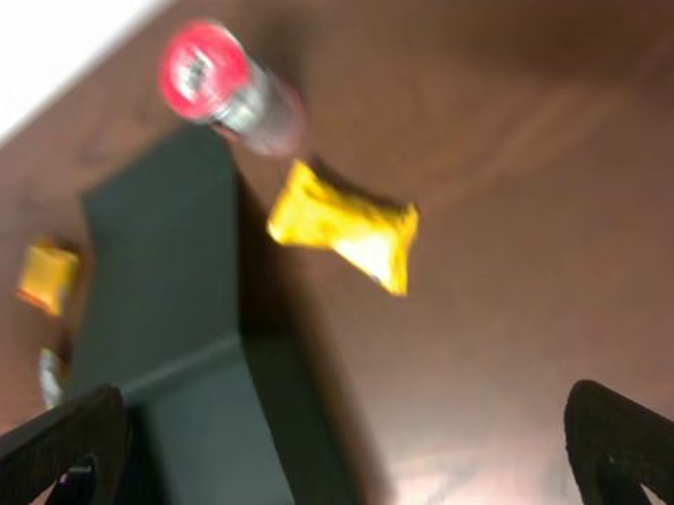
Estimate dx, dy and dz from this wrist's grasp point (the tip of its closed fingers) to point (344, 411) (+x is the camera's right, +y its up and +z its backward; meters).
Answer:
(0.006, -0.094, -0.273)

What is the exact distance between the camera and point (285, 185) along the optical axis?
40.7cm

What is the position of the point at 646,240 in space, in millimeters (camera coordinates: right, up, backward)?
(203, 8, -295)

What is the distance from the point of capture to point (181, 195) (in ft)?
1.49

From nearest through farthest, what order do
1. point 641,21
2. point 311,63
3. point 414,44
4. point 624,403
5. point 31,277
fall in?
point 624,403 < point 641,21 < point 414,44 < point 311,63 < point 31,277

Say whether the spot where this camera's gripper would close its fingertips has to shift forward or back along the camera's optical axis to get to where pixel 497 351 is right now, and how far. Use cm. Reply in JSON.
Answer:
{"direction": "forward", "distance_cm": 23.1}

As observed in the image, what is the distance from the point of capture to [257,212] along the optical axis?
415 mm

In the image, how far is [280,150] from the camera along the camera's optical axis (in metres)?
0.41

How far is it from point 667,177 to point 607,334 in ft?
0.36

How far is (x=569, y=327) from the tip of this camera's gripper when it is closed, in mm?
267

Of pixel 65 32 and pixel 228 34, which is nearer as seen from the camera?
pixel 228 34

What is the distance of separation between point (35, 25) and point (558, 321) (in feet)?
1.93

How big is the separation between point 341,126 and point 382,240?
4.51 inches

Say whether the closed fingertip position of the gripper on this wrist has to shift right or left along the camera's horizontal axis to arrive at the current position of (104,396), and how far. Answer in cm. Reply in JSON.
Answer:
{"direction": "left", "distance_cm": 4.5}

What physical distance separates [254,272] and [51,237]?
0.30m

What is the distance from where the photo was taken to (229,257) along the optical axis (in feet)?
1.20

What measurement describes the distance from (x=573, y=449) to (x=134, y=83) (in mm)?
534

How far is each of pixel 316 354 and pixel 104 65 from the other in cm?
41.1

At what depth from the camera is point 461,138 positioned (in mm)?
348

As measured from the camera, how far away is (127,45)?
1.651ft

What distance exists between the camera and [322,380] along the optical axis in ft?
1.24

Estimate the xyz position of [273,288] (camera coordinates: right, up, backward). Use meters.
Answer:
(-0.055, -0.031, -0.396)

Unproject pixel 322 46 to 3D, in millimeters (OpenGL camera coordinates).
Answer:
(-13, 183, -403)

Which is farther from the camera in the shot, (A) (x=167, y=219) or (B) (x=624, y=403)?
(A) (x=167, y=219)

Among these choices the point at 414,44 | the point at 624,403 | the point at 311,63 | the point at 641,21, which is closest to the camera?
the point at 624,403

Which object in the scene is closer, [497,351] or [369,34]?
[497,351]

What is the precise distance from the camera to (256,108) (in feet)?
1.14
